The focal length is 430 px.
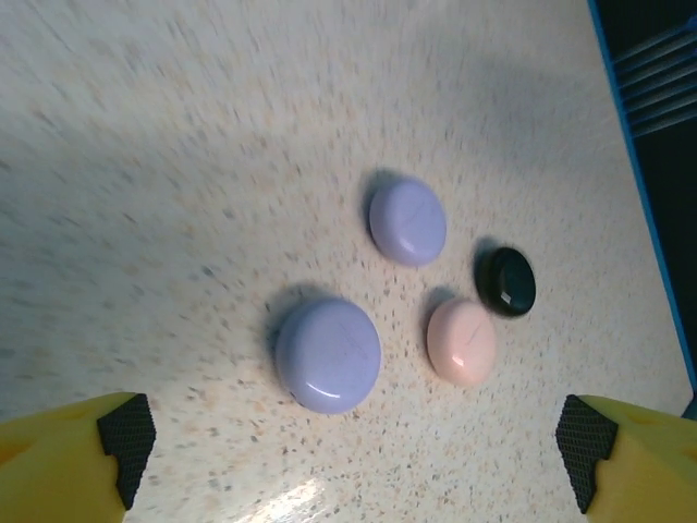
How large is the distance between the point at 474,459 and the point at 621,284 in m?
0.305

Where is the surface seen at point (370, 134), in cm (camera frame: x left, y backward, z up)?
(-1.3, -24.2, 7.2)

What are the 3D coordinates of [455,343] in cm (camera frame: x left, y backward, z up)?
(-5.7, -22.6, -4.4)

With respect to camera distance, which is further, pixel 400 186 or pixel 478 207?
pixel 478 207

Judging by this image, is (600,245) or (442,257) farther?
(600,245)

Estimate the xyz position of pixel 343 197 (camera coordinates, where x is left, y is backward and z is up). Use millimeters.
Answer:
(2, -221, 33)

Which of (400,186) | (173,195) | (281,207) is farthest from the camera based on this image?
(400,186)

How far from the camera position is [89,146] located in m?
0.150

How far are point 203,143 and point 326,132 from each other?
69 mm

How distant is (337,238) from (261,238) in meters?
0.042

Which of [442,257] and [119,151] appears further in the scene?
[442,257]

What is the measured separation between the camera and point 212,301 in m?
0.167

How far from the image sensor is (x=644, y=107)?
581 mm

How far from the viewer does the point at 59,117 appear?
0.145m

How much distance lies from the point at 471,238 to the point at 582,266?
0.171 m

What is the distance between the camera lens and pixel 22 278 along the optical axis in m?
0.131

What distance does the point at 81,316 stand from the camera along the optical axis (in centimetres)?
13.9

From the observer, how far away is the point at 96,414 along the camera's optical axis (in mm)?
78

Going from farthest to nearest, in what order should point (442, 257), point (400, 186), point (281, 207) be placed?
point (442, 257), point (400, 186), point (281, 207)

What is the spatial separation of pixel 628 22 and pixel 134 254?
2.338ft

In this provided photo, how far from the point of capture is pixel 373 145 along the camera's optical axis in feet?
0.794

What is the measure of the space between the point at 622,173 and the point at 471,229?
349mm

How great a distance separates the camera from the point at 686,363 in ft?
1.888
